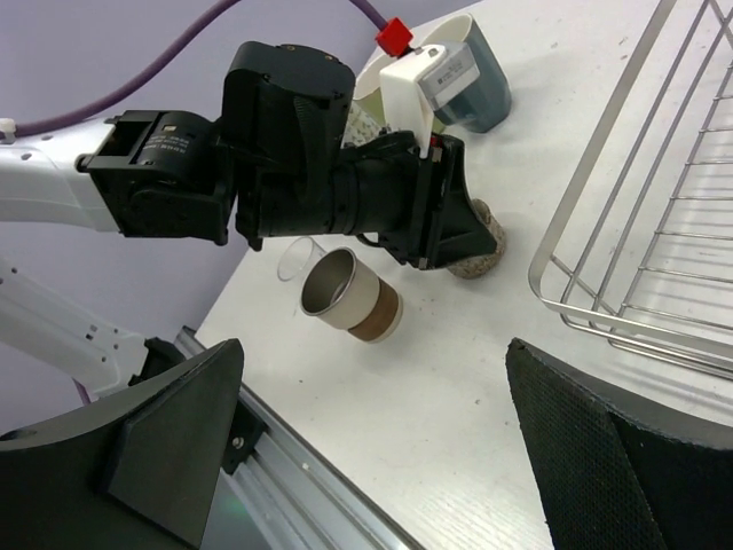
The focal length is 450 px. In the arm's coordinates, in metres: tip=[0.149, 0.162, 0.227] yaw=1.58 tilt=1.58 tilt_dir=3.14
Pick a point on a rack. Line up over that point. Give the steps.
Rack: at (639, 277)
Where the gripper would land: (602, 486)
Error right in the picture ≈ 0.070 m
Error up in the picture ≈ 0.131 m
Picture right, in the arm's axes = (cos(yaw), sin(yaw)) = (cos(1.58), sin(1.58)) = (-0.009, 1.000)
Picture up, in the arm's axes = (-sin(yaw), cos(yaw)) = (-1.000, -0.009)
Move = error right · picture right + error up · picture up = 0.070 · (-0.009, 1.000) + 0.131 · (-1.000, -0.009) = (-0.132, 0.069) m
Target = tip + move = (0.149, 0.162) + (-0.132, 0.069) = (0.017, 0.231) m
Distance to move = √((-0.132)² + 0.069²) = 0.149 m
Already lined up (within 0.02 m)? 0.149 ≥ 0.02, so no
